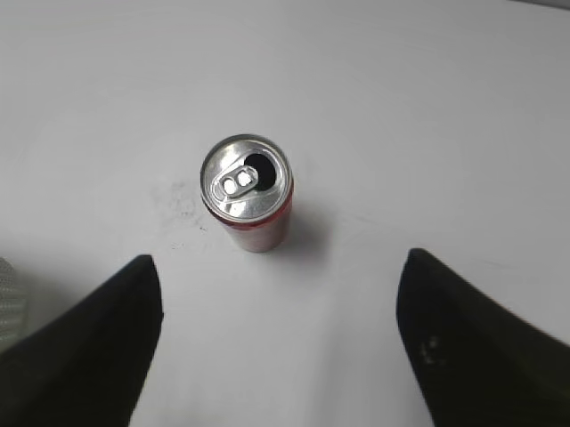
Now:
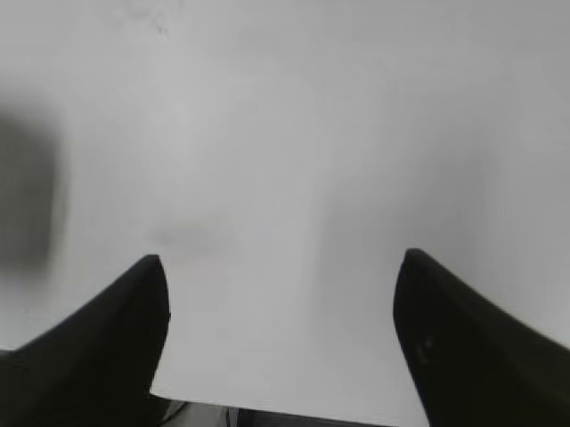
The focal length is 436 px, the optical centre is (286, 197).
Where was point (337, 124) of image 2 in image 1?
[343, 303]
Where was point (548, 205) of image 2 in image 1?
hidden
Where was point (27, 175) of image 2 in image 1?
hidden
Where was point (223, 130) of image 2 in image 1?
[242, 301]
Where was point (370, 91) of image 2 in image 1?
[372, 276]
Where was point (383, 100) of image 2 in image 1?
[383, 286]
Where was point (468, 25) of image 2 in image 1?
[450, 231]
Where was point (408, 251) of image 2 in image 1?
on the gripper
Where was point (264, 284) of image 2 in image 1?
out of view
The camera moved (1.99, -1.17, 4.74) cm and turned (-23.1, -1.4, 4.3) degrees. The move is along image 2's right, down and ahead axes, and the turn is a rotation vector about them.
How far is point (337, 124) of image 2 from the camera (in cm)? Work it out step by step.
In image 1: (343, 303)
Lens distortion: small
Without the rotation = (343, 303) rotated by (23.1, 1.4, -4.3) degrees = (354, 120)
Parallax in x = 354 - 337 = 17 px
Pixels from centre = 354 - 286 = 68 px
Depth = (focal length · move right - pixels from centre · move ahead) / parallax = (436 · 1.99 - 68 · 4.74) / 17 = (867.64 - 322.32) / 17 = 545.32 / 17 = 32.1 cm
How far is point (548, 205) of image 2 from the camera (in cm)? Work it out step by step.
In image 1: hidden, so can't triangulate
Depth ≈ 33.0 cm
